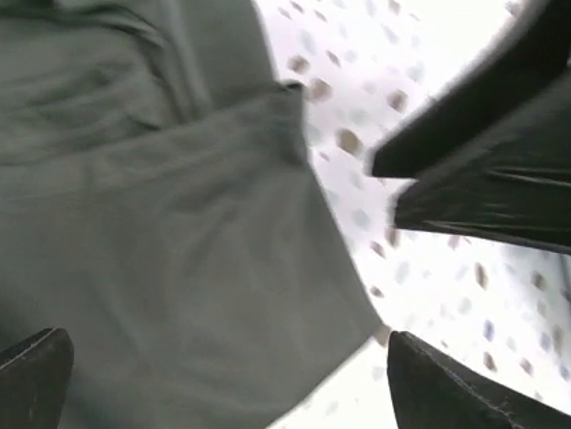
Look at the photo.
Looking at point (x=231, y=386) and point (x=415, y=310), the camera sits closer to point (x=231, y=386).
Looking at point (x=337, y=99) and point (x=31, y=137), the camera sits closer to point (x=31, y=137).
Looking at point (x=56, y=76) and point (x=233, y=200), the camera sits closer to point (x=56, y=76).
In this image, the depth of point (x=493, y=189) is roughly 19.1 centimetres.
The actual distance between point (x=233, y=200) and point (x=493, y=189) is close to 14.0 centimetres.
